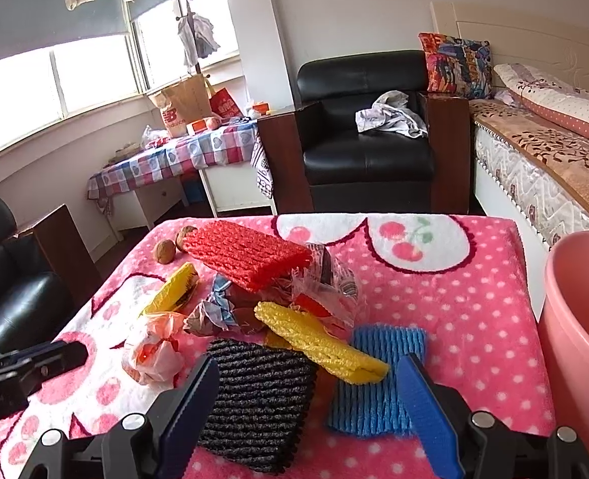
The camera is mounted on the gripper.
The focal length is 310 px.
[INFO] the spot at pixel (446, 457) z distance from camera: 0.06 m
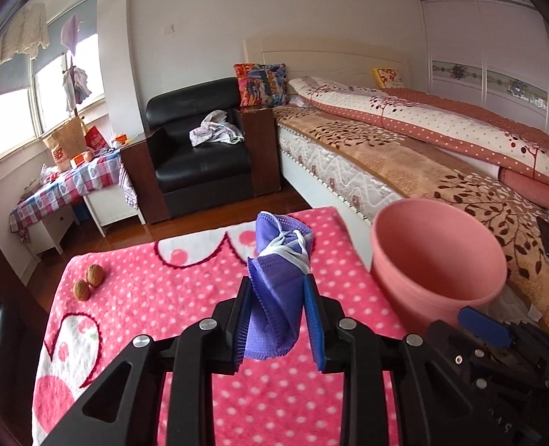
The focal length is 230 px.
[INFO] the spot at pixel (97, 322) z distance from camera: 0.22 m
